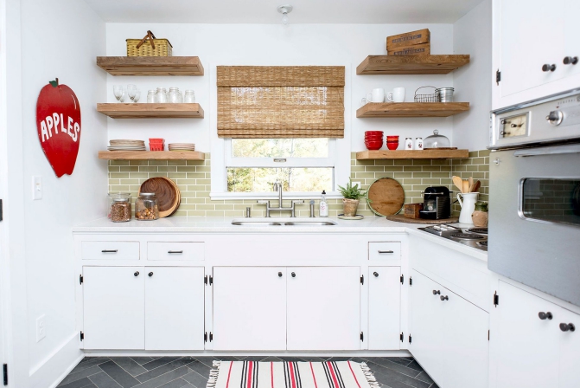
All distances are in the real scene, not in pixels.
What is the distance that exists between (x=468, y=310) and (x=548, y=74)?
44.0 inches

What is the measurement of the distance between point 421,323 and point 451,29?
241cm

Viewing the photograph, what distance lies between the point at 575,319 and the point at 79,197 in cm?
282

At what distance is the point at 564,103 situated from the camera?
1.13 m

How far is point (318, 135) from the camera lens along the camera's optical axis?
3081 millimetres

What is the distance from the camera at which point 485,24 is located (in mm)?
2682

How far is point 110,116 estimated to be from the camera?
2981mm

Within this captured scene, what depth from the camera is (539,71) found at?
1269 mm

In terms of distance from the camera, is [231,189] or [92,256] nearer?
[92,256]

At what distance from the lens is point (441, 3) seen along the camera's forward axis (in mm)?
2750

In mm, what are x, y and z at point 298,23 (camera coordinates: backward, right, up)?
(-3073, 72, 1422)

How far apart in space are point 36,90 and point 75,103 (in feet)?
1.19

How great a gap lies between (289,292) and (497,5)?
76.2 inches

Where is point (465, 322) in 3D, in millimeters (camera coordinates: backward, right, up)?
(-1824, 869, -636)

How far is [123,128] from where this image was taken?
10.1 ft

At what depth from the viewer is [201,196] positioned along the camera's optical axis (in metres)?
3.11

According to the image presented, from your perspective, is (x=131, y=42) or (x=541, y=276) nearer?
(x=541, y=276)

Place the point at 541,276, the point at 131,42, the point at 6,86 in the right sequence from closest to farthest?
the point at 541,276 < the point at 6,86 < the point at 131,42

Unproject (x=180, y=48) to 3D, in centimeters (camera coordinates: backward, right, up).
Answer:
(-306, -92, 121)

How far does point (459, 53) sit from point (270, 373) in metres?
2.83

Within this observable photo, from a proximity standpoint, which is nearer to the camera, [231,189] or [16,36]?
[16,36]

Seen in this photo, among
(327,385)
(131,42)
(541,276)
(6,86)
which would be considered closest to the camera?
(541,276)

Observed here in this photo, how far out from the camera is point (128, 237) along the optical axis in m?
2.47
